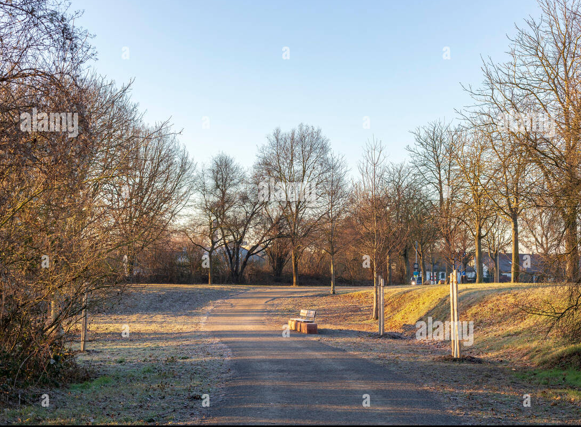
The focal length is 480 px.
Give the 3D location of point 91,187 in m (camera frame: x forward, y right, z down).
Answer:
(11.34, -4.70, -0.62)

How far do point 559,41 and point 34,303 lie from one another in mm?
18330

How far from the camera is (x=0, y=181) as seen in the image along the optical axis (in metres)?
7.15

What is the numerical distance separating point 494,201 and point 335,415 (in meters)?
17.6

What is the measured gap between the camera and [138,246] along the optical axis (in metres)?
12.4

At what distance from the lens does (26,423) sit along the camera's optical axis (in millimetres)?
6794

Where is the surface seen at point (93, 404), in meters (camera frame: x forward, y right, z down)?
(8.10, -3.33, 3.24)

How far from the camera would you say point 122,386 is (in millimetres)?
9563

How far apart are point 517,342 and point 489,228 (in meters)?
17.9

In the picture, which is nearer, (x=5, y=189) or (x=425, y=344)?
(x=5, y=189)

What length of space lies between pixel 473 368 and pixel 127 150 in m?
10.3

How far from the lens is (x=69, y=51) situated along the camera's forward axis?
793 centimetres

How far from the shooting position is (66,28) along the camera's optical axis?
24.8 feet

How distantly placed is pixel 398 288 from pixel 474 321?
12579 millimetres

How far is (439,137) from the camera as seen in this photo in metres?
38.1

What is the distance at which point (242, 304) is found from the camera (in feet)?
101

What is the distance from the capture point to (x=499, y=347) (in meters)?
14.5

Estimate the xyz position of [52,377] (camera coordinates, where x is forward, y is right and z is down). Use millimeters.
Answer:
(9336, -4634, 3191)

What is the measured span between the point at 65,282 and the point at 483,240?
3563 centimetres

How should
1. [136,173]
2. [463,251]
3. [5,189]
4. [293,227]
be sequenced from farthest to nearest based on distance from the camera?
[293,227]
[463,251]
[136,173]
[5,189]

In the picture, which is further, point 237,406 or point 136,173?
point 136,173

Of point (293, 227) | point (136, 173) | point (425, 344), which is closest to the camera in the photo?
point (136, 173)

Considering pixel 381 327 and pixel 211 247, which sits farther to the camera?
pixel 211 247
